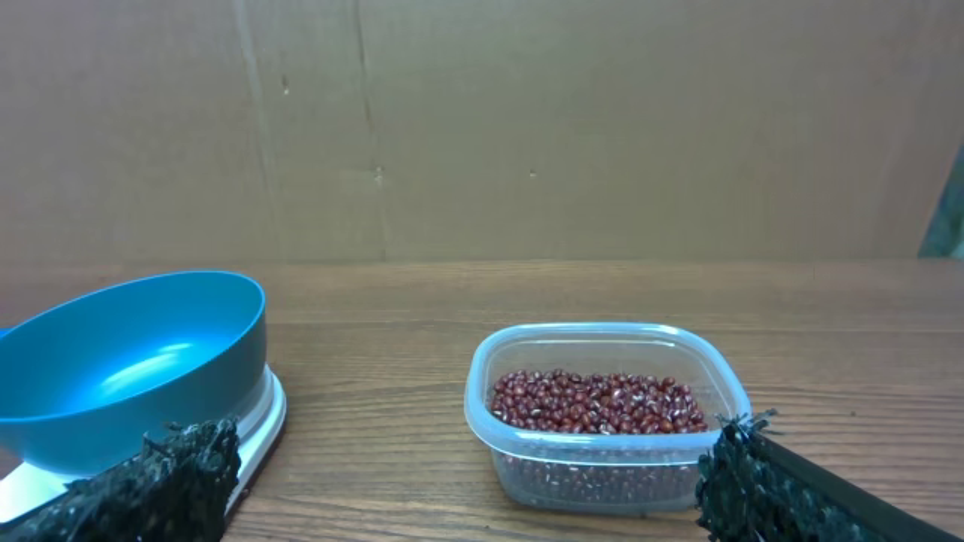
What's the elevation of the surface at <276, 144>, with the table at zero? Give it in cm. 15.7 cm.
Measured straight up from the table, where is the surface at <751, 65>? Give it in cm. 22.4 cm.
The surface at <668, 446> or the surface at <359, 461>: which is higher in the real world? The surface at <668, 446>.
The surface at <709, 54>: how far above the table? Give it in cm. 23.7 cm.
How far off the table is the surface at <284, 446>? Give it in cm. 0.0 cm.
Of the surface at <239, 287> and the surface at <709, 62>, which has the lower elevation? The surface at <239, 287>.
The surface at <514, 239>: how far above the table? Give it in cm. 2.7 cm.
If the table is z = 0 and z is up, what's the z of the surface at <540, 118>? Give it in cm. 17.6 cm.
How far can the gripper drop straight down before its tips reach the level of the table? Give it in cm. 18.6 cm.
